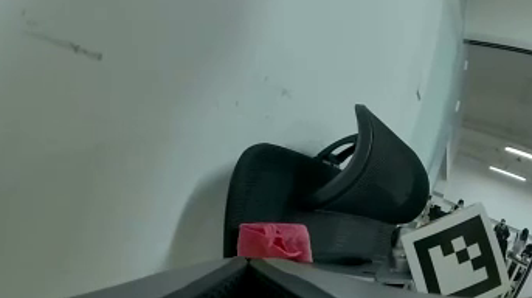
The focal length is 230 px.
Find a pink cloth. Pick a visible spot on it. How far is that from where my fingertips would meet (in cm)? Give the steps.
Where the fingertips would meet: pixel (261, 251), depth ≈ 11.0 cm
Pink cloth: pixel (275, 242), depth ≈ 20.9 cm
Forward = object depth - fingertip depth = 20.9 - 11.0 = 9.9 cm
Right of the fingertips ≈ 2.0 cm
Down from the fingertips ≈ 4.0 cm
Straight-line distance = √(forward² + right² + down²) = √(9.9² + 2.0² + 4.0²) = 10.9 cm
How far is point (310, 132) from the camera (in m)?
0.431
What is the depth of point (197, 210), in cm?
31.7
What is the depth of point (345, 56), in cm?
44.2
